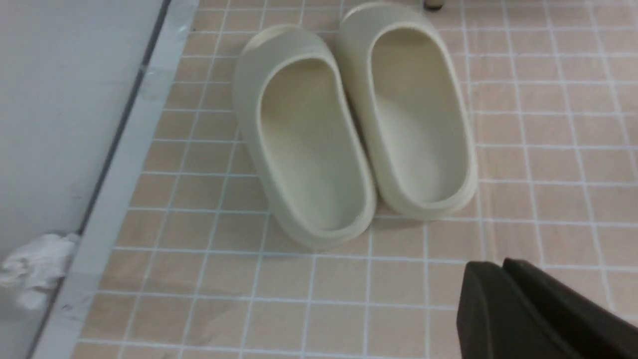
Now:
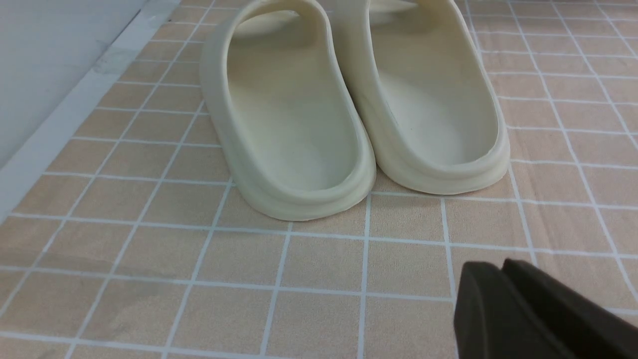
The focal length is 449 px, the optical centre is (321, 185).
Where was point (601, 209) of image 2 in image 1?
[540, 225]
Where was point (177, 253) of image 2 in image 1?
[238, 275]
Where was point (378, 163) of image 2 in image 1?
[376, 192]
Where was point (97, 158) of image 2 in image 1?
[164, 193]
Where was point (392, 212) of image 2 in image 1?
[387, 234]
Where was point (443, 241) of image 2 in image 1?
[423, 258]
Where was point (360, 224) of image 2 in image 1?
[365, 245]
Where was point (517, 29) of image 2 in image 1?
[504, 23]
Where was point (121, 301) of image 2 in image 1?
[208, 314]
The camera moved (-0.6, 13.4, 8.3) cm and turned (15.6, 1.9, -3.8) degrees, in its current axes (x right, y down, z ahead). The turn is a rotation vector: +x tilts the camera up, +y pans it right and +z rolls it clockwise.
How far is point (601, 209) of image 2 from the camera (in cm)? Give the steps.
In image 1: (540, 225)
Lens distortion: small
With the camera's turn undone = (540, 225) rotated by (-15.6, -1.9, 3.8) degrees = (529, 368)
Disparity in y = 368 - 209 = 159 px
Pixels from centre = 368 - 185 = 183 px
Depth = (focal length · move down - pixels from centre · move ahead) / disparity = (449 · 13.4 - 183 · 8.3) / 159 = (6016.6 - 1518.9) / 159 = 4497.7 / 159 = 28.3 cm
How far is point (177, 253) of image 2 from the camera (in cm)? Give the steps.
In image 1: (238, 275)
Lens distortion: small
With the camera's turn undone = (238, 275) rotated by (-15.6, -1.9, 3.8) degrees = (203, 407)
Disparity in y = 407 - 253 = 154 px
Pixels from centre = 407 - 185 = 222 px
Depth = (focal length · move down - pixels from centre · move ahead) / disparity = (449 · 13.4 - 222 · 8.3) / 154 = (6016.6 - 1842.6) / 154 = 4174 / 154 = 27.1 cm
